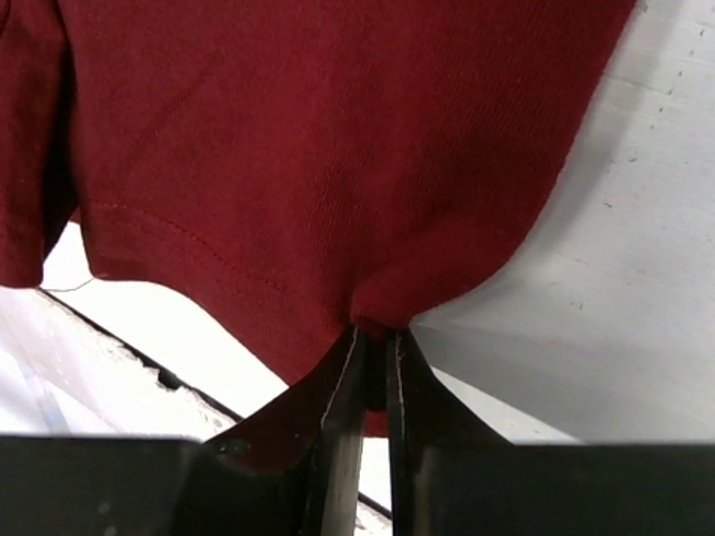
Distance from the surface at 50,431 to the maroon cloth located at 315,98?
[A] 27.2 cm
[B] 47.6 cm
B
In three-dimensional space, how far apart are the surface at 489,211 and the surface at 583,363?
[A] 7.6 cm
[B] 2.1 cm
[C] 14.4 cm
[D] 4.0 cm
D
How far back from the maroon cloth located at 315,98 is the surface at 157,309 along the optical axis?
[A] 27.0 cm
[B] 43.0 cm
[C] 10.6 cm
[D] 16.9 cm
C
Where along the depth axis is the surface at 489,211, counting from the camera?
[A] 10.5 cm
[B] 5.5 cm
A
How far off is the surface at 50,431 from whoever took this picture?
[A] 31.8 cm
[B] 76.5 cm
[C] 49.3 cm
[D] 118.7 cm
C
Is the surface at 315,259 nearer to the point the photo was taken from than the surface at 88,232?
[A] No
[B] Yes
B
